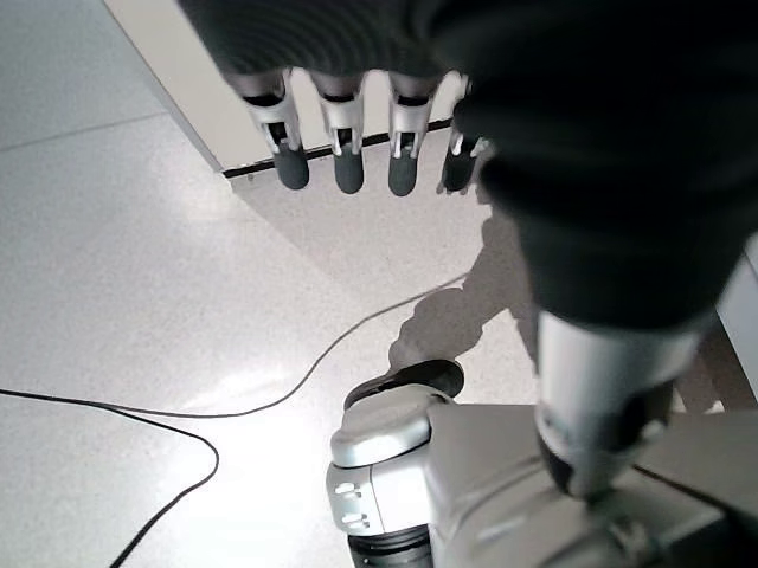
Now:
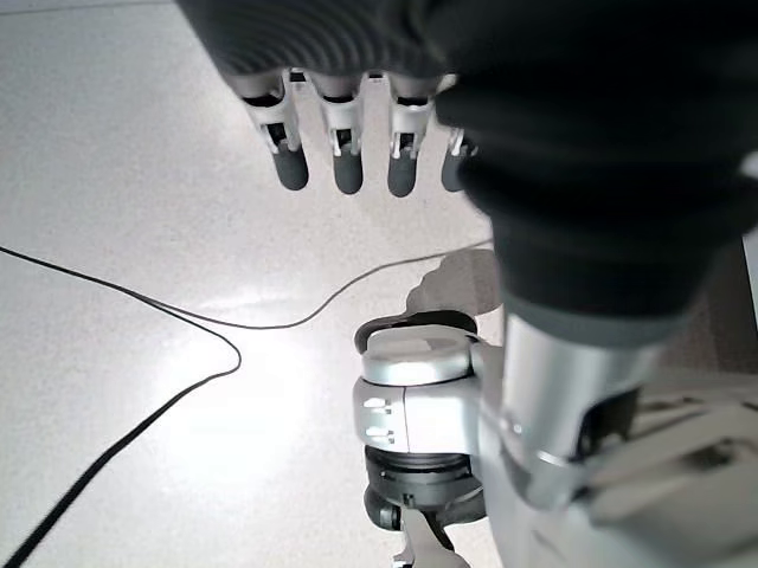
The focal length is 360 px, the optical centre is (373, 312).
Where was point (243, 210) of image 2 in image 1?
[213, 301]
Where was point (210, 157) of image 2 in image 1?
[174, 259]
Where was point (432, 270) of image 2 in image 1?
[408, 320]
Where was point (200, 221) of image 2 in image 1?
[173, 321]
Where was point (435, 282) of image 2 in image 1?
[413, 333]
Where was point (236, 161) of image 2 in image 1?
[200, 257]
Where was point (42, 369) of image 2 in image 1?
[31, 504]
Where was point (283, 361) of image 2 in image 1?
[276, 446]
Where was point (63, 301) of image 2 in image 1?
[45, 428]
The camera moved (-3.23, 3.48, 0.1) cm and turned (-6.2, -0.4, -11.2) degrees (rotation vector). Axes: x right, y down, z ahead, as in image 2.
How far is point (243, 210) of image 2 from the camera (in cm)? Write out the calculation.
In image 1: (213, 301)
Lens distortion: small
Without the rotation = (213, 301) rotated by (6.2, 0.4, 11.2) degrees = (223, 231)
Shift in y = 231 - 210 = 21 px
Pixels from centre = 231 - 312 = -81 px
Depth = (focal length × move down - pixels from centre × move ahead) / shift = (360 × 3.48 - (-81) × 0.1) / 21 = (1252.8 - (-8.1)) / 21 = 1260.9 / 21 = 60.0 cm
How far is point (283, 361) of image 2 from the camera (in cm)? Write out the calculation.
In image 1: (276, 446)
Lens distortion: small
Without the rotation = (276, 446) rotated by (6.2, 0.4, 11.2) degrees = (262, 383)
Shift in y = 383 - 361 = 22 px
Pixels from centre = 383 - 312 = 71 px
Depth = (focal length × move down - pixels from centre × move ahead) / shift = (360 × 3.48 - 71 × 0.1) / 22 = (1252.8 - 7.1) / 22 = 1245.7 / 22 = 56.6 cm
